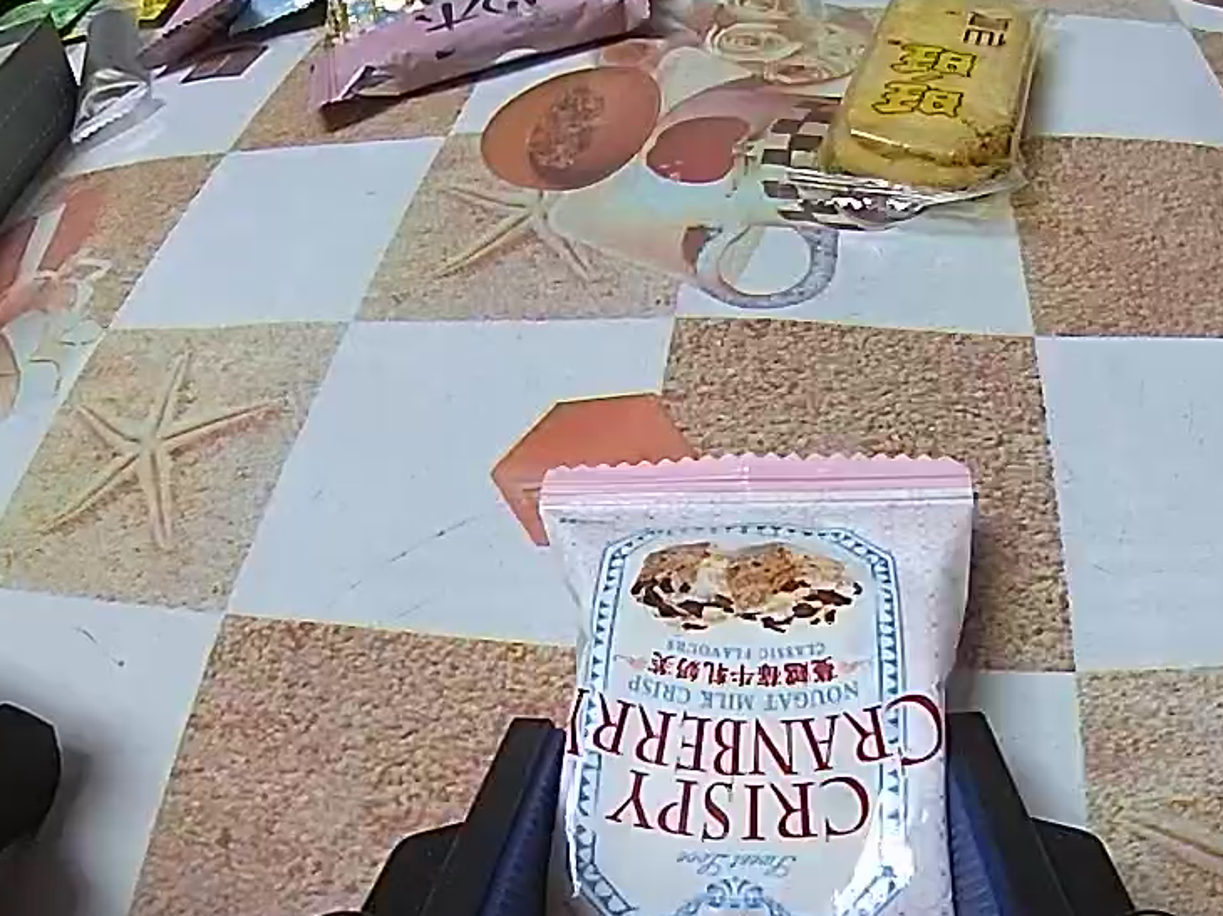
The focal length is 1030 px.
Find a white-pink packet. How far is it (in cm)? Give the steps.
Position in the image: (751, 866)
Endpoints: (566, 760), (943, 771)
Size in pixels = sqrt((943 - 566)**2 + (771 - 760)**2) = 377 px
Physical size ~ 3.9 cm
Depth = focal length * physical size / size in pixels = 1030 * 3.9 / 377 = 10.7 cm
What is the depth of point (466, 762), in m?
0.13
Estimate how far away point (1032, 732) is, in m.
0.13
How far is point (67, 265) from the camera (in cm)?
20.5
